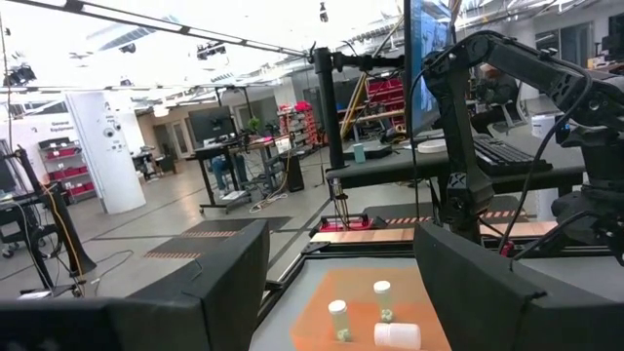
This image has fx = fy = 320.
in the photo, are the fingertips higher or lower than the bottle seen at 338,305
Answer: Higher
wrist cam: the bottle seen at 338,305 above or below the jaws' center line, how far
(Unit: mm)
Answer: 290 mm down
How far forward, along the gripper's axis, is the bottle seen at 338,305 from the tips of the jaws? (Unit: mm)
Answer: About 288 mm
